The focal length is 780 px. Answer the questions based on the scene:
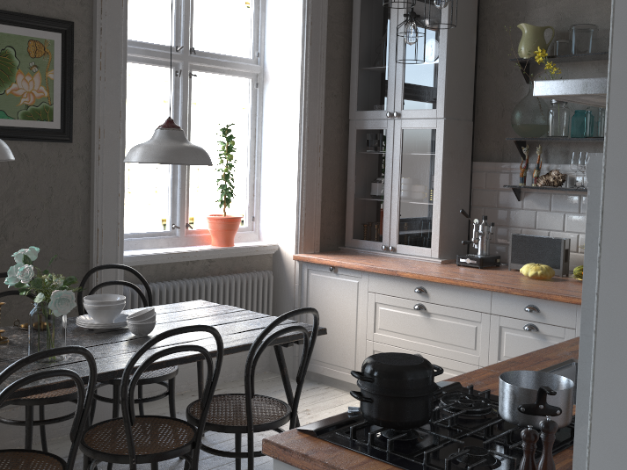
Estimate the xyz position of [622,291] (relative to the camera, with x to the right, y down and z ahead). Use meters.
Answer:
(0.46, 0.08, 1.16)

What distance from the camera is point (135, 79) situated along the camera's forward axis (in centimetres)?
883

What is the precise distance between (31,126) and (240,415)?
5.88ft

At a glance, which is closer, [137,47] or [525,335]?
[525,335]

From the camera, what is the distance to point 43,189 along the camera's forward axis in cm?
393

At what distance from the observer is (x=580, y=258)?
187 inches

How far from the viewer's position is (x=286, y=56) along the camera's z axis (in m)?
5.26

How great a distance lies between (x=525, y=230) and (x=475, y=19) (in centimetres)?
143

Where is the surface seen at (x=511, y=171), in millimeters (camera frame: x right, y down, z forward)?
(1283, -411, 5034)

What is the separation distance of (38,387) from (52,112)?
181 centimetres

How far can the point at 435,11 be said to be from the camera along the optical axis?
495cm

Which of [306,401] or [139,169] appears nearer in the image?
[306,401]

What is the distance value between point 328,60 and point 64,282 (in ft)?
9.92

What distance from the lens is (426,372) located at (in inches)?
69.8

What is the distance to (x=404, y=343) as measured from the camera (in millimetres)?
4679

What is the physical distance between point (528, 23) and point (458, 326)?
6.64ft

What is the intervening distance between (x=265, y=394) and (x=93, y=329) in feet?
6.12

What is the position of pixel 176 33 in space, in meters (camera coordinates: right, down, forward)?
(-0.87, -1.28, 4.90)

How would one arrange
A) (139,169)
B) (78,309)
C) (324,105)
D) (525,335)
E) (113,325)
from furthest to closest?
(139,169)
(324,105)
(525,335)
(78,309)
(113,325)

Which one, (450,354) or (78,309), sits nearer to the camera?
(78,309)

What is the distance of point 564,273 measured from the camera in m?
4.57

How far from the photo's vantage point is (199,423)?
9.46 ft

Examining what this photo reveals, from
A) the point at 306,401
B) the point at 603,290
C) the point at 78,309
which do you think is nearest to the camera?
the point at 603,290
